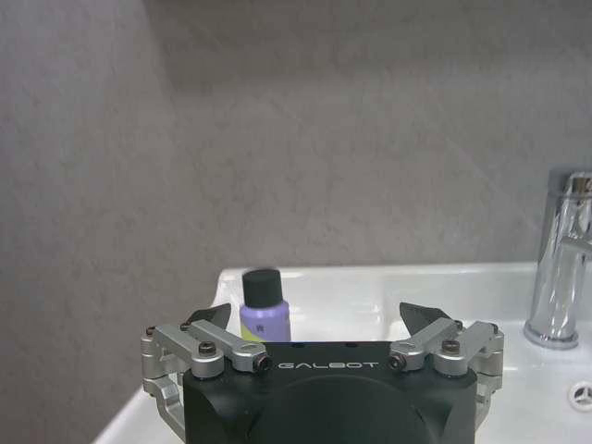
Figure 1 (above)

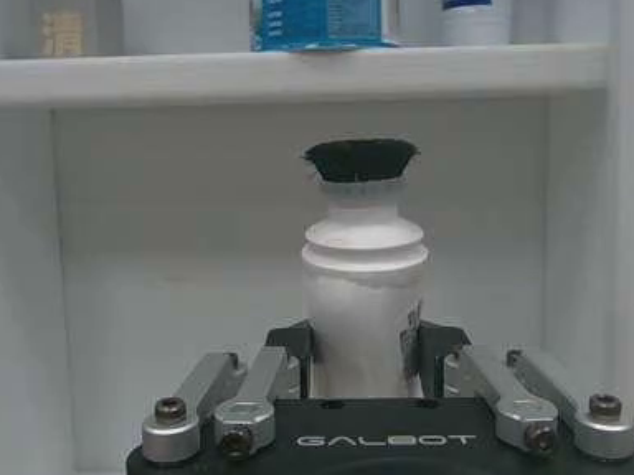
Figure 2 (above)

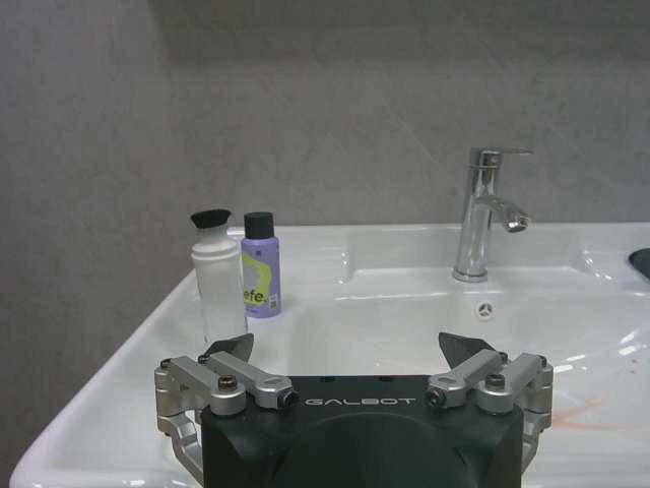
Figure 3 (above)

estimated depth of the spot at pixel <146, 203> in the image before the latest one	35.6 centimetres
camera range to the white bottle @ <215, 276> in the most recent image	33.1 centimetres
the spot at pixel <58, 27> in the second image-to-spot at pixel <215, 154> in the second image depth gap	6.4 centimetres
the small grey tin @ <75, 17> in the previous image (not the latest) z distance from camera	28.3 centimetres
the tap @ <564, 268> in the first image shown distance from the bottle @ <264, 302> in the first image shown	31.4 centimetres
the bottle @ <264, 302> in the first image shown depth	30.9 centimetres
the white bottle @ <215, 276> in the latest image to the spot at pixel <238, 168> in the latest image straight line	32.0 centimetres
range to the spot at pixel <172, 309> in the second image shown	36.6 centimetres
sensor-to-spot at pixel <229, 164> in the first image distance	47.8 centimetres
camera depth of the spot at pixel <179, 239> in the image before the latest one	35.9 centimetres
